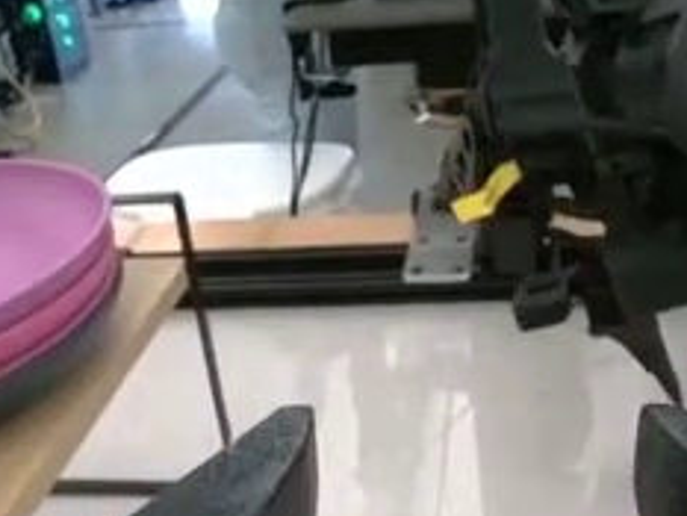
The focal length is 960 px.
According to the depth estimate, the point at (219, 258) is 777 mm from the camera.
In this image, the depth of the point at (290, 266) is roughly 757 mm.
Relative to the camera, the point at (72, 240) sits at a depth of 406 mm.
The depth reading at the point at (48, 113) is 3907 mm.
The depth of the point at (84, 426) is 366 mm.
